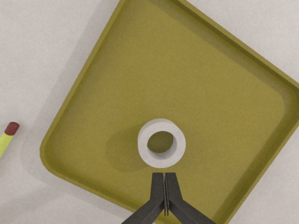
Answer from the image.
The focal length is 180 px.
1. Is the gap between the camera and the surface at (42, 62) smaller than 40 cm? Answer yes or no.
yes
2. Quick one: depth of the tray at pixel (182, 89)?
The tray at pixel (182, 89) appears at a camera distance of 20.2 cm.
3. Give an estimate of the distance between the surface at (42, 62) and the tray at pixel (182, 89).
As the crow flies, the surface at (42, 62) to the tray at pixel (182, 89) is 14.9 cm.
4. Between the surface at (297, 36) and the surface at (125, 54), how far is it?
A straight line from the surface at (125, 54) to the surface at (297, 36) would be 19.3 cm long.
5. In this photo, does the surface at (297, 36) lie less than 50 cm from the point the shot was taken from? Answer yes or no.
yes
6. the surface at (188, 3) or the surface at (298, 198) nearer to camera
The nearer to the camera, of the surface at (188, 3) and the surface at (298, 198), is the surface at (188, 3).
